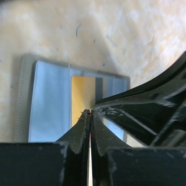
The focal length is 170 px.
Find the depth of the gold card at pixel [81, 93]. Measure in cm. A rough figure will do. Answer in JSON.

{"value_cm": 22}

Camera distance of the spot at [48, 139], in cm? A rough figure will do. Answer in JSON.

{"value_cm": 20}

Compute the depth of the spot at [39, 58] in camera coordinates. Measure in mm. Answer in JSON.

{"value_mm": 194}

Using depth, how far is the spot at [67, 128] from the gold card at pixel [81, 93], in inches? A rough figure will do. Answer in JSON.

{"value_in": 2}

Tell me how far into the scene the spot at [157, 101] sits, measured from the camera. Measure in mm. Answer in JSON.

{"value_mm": 155}

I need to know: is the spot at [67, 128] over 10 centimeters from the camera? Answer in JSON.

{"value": true}

